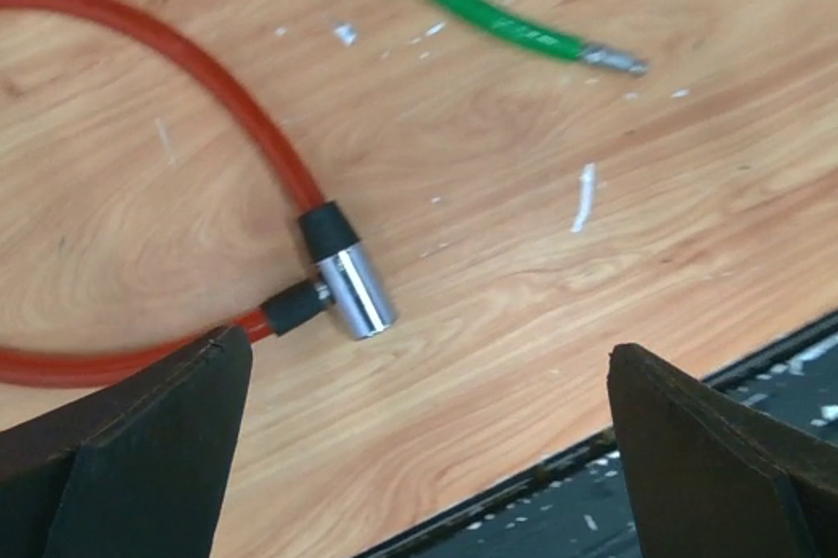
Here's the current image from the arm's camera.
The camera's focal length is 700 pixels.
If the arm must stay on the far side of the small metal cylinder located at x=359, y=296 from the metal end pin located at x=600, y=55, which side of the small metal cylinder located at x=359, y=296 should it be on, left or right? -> left
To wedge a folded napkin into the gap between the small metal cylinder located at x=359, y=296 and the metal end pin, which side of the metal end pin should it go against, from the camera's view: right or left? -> left
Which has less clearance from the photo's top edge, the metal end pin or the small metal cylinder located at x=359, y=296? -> the metal end pin
